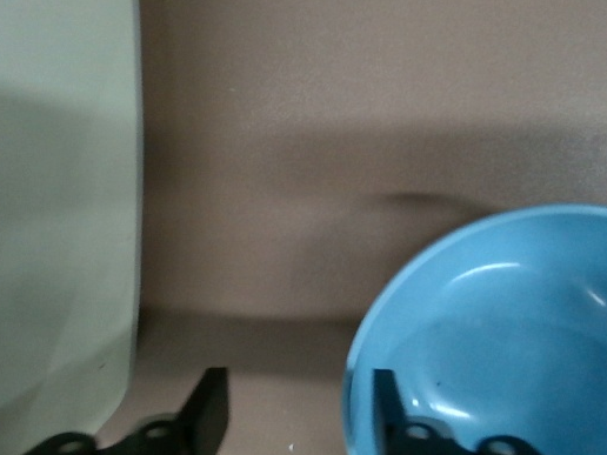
Work out how far the blue bowl at (534, 352) is from the camera's viewpoint. [metres]
0.179 meters

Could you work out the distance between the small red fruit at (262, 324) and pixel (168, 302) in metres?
I can't spot any small red fruit.

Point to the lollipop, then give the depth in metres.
The camera can't see the lollipop from here.

